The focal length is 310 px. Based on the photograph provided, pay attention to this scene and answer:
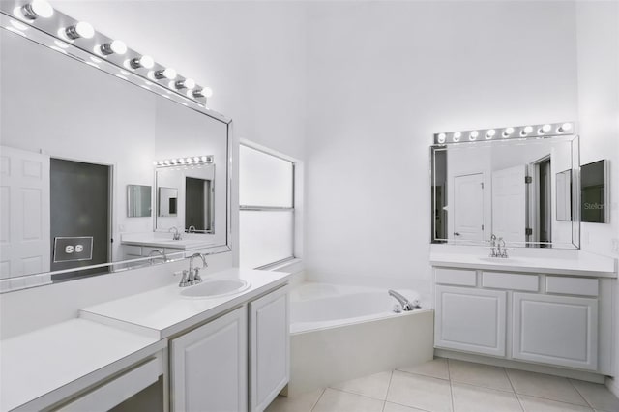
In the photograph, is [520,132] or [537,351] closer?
[537,351]

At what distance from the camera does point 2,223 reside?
3.68 feet

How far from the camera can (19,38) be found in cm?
118

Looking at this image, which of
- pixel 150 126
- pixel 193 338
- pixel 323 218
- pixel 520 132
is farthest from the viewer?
pixel 323 218

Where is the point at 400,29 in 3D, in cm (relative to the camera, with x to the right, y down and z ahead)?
(97, -186, 326)

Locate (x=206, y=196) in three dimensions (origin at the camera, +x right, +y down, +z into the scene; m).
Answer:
(-0.71, -0.06, 2.13)

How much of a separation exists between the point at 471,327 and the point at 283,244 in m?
1.96

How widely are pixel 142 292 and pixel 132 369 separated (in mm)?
691

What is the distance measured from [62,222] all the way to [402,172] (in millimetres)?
2825

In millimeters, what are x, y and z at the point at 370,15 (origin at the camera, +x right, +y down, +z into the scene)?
(669, -2071, 3367)

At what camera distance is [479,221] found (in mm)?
2959

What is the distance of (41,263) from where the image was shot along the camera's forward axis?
4.07 feet

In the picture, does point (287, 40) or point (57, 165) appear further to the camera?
point (287, 40)

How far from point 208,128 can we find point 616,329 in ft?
10.3

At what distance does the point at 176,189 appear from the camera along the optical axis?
6.14 feet

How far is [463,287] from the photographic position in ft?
8.26

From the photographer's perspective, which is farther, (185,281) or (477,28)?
(477,28)

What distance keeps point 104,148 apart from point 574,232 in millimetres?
3525

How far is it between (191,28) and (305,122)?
70.1 inches

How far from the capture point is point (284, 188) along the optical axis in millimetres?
3527

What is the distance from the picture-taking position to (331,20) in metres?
3.52

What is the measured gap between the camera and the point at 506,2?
9.53ft

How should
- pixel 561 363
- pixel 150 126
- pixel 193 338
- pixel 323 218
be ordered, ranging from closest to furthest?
pixel 193 338
pixel 150 126
pixel 561 363
pixel 323 218
